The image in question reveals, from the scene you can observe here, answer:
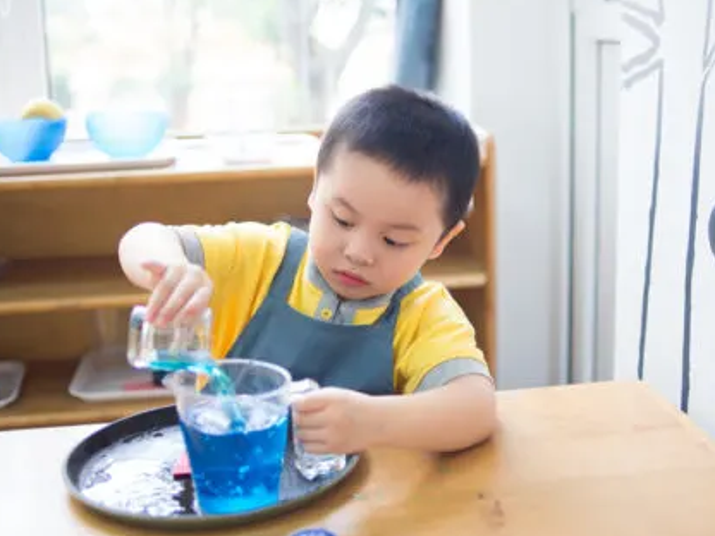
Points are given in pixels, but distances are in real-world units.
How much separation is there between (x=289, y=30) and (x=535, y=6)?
26.0 inches

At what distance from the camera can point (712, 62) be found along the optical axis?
1.34 m

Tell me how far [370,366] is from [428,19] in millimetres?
1679

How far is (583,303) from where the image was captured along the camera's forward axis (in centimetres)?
247

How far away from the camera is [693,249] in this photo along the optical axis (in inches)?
55.8

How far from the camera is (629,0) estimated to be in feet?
5.27

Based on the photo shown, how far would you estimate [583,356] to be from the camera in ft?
8.12

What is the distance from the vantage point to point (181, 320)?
37.3 inches

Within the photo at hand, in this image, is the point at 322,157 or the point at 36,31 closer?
the point at 322,157

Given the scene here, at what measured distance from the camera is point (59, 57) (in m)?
2.79

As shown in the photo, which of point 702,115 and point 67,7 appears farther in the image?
point 67,7

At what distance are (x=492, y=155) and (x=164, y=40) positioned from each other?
1.01 m

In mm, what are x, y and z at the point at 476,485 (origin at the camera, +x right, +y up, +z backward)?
(104, -190, -949)

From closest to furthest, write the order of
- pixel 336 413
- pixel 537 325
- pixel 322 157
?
1. pixel 336 413
2. pixel 322 157
3. pixel 537 325

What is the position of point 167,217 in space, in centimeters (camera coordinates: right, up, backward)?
(-46, 12, -263)

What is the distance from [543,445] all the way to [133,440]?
1.28ft

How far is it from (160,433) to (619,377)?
899 mm

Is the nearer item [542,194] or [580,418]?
[580,418]

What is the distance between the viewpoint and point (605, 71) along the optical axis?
2270 mm

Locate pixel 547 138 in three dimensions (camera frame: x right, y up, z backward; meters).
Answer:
(0.46, 0.31, -2.59)

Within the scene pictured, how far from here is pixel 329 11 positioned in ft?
9.27

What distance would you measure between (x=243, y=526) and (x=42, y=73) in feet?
7.01

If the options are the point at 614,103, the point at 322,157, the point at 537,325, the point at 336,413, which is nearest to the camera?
the point at 336,413
